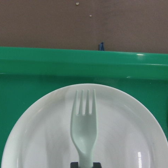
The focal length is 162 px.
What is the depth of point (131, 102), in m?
0.186
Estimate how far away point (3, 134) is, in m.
0.195
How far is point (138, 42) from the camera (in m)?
0.219
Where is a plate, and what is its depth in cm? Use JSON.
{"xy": [32, 140], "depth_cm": 18.4}
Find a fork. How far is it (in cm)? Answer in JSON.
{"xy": [83, 130], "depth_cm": 17.9}
